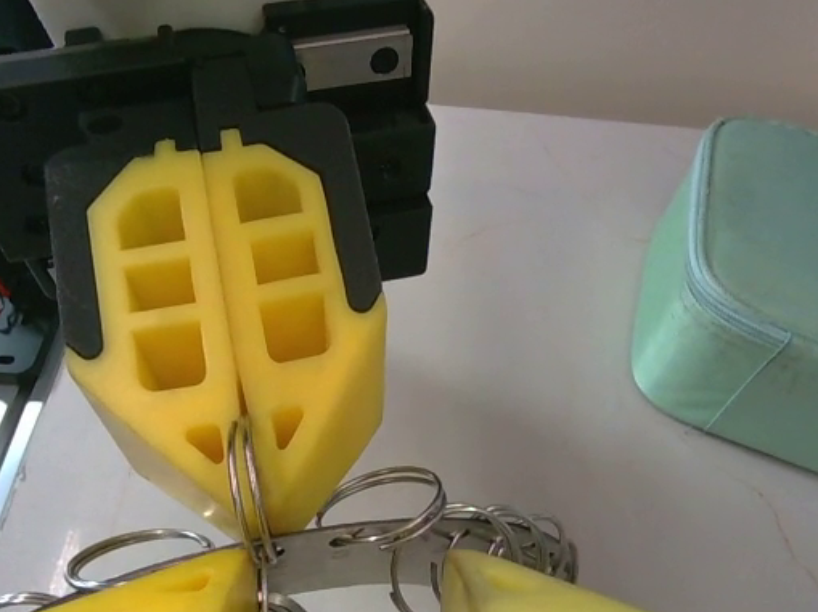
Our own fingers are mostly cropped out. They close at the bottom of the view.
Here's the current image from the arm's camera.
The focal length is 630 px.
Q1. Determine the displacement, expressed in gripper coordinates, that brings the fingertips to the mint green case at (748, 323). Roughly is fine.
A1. 8 in to the right, 2 in down, 9 in forward.

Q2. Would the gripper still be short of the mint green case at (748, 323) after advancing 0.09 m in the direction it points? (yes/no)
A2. Yes.

